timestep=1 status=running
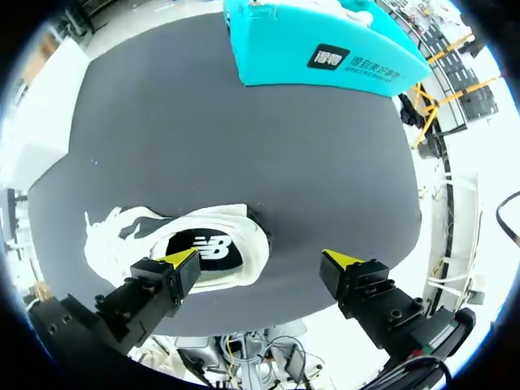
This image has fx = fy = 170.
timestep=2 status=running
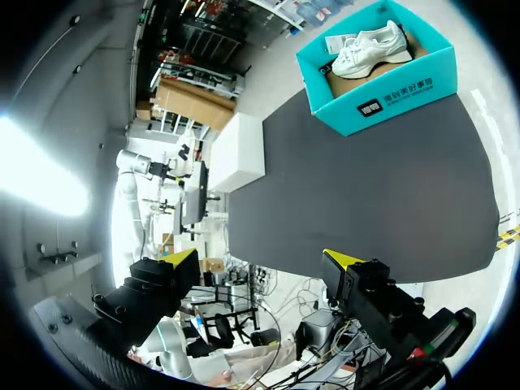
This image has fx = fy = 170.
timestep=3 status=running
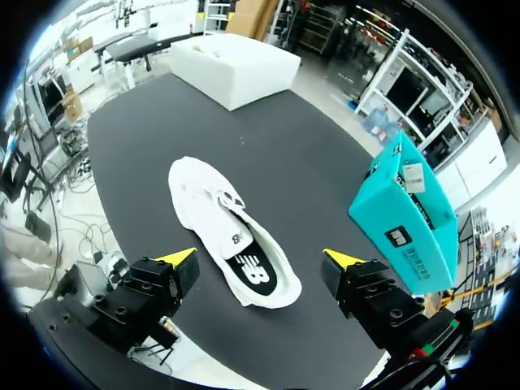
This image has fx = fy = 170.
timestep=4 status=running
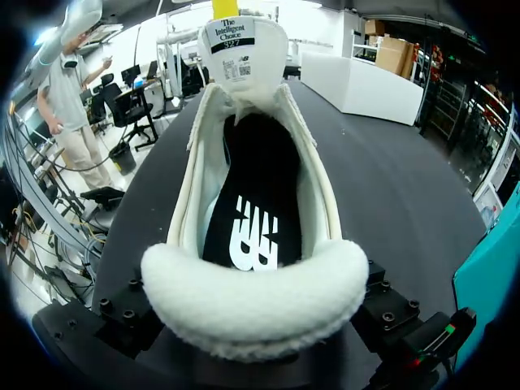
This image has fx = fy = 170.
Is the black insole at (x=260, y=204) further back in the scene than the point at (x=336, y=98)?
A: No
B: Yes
A
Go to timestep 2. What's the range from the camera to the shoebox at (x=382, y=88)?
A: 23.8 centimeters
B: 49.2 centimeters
A
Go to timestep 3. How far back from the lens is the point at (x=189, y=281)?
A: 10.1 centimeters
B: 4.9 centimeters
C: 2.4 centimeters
A
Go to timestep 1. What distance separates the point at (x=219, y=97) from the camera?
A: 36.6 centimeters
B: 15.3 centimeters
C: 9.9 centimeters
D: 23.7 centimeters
D
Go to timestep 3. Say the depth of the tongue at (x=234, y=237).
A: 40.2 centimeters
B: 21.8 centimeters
B
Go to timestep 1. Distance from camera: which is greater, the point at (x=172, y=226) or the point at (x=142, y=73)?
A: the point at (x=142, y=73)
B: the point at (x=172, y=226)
A
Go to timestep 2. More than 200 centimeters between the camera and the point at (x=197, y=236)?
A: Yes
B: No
A
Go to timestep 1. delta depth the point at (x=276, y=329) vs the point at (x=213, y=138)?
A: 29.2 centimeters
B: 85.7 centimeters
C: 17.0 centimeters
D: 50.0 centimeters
D
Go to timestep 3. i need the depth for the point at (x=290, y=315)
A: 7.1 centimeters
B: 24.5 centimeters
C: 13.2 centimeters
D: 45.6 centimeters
B
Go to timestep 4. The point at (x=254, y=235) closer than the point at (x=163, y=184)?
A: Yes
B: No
A
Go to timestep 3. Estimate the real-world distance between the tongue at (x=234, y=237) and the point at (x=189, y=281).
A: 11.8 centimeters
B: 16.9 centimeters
A
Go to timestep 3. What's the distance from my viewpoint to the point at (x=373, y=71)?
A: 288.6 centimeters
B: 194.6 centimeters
B
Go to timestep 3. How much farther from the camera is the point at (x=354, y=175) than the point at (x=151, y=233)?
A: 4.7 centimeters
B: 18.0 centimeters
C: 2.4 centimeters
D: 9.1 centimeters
B
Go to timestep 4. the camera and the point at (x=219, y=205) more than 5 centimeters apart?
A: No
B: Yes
B
